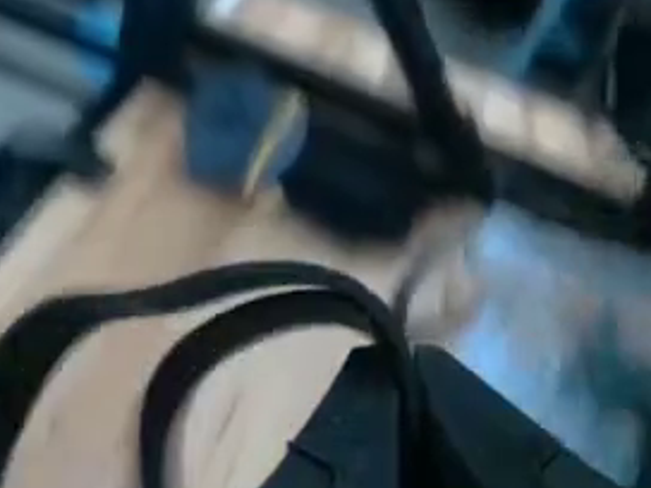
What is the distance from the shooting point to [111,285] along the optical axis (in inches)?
15.10

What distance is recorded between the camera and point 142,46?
493mm

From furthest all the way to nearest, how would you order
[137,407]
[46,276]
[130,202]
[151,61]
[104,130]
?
1. [151,61]
2. [104,130]
3. [130,202]
4. [46,276]
5. [137,407]

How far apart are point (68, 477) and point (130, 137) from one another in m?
0.22

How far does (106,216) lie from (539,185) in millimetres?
286

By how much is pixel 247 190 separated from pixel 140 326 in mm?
110

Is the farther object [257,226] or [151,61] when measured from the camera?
[151,61]

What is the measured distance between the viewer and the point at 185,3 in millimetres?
485

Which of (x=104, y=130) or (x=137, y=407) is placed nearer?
(x=137, y=407)

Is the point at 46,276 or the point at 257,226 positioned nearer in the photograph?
the point at 46,276

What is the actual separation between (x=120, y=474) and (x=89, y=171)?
0.18 m

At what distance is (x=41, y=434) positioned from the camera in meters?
0.32

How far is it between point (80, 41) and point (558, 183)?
329 millimetres

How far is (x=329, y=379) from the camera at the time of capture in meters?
0.39

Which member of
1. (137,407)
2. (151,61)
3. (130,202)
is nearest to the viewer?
(137,407)

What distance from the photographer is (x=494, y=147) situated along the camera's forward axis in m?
0.54

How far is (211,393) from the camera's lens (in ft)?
1.17

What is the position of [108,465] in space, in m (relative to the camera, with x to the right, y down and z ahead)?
(-0.089, 0.091, 0.317)

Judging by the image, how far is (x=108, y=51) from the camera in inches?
19.46

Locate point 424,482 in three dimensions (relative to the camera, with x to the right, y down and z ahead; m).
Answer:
(0.011, 0.026, 0.085)

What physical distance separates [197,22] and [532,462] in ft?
1.65

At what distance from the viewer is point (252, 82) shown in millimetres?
455

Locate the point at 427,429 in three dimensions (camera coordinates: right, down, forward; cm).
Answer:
(1.1, 2.0, 8.3)
